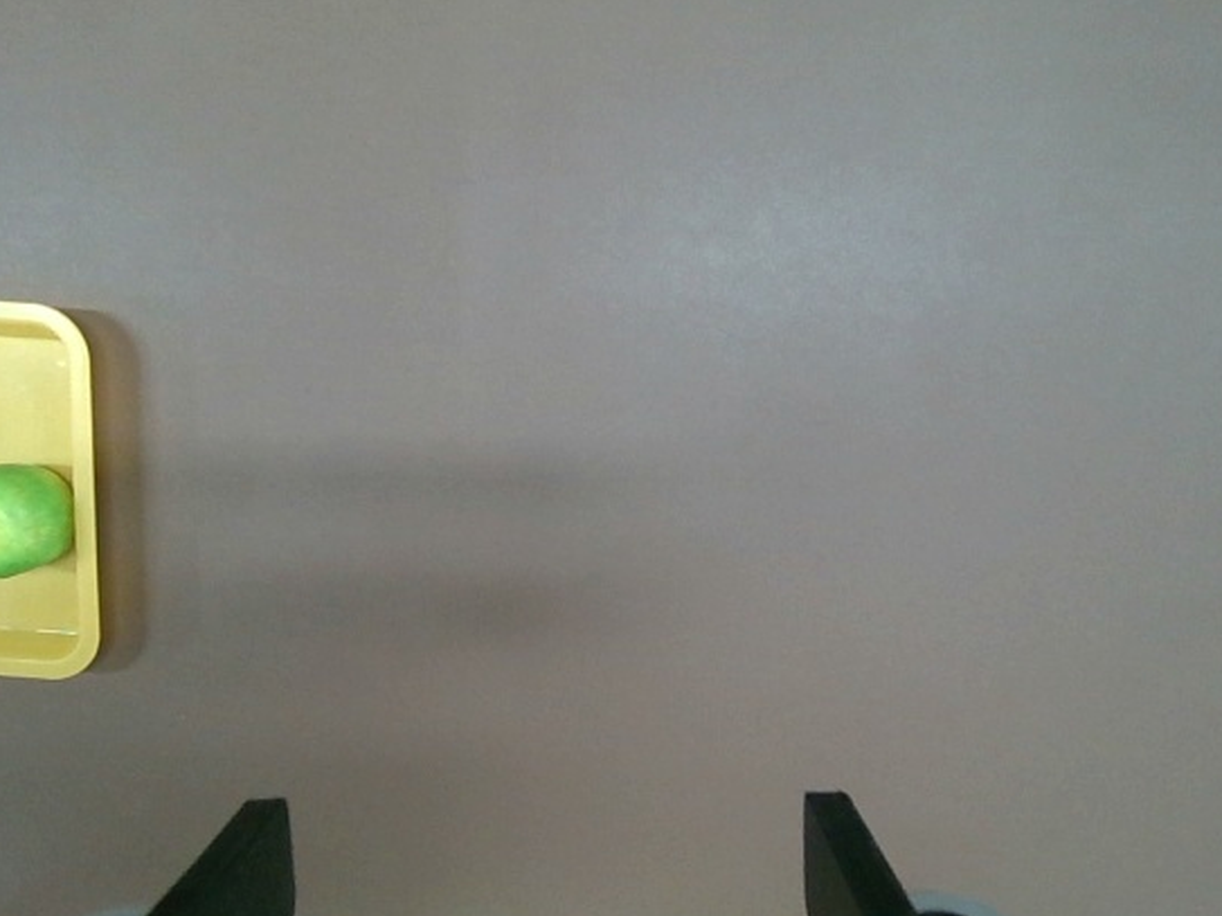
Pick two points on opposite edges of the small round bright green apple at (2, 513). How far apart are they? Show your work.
Physical size ≈ 7.4 cm
Opposite edges: (2, 464), (2, 577)
Size in the image = 577 − 464 = 113 px
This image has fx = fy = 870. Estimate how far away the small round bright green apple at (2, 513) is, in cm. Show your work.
Distance from the camera = focal length × physical size / size in the image = 870 × 7.4 / 113 = 57.0 cm
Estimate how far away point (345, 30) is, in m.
0.56
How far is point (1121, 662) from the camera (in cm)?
61.6
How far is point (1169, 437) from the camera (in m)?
0.59
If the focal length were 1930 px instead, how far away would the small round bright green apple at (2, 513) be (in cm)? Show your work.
Distance from the camera = focal length × physical size / size in the image = 1930 × 7.4 / 113 = 126.4 cm
